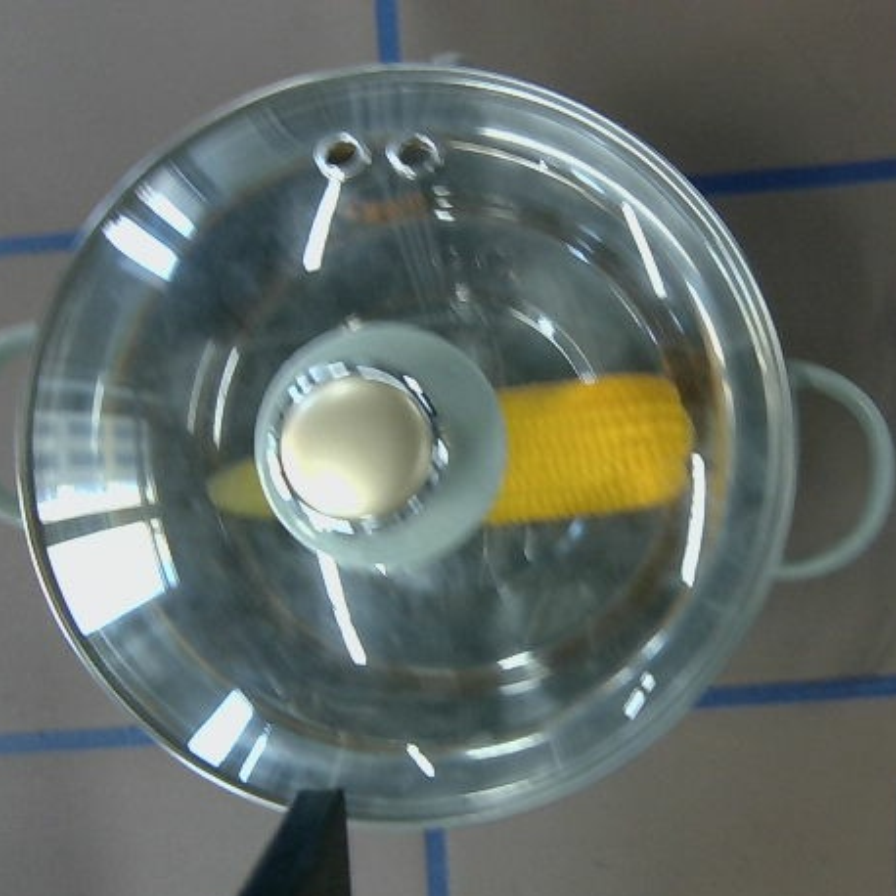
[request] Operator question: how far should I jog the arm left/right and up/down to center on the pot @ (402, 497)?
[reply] 5.0 cm left and 4.5 cm up.
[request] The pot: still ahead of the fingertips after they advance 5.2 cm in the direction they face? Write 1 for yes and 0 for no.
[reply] 1
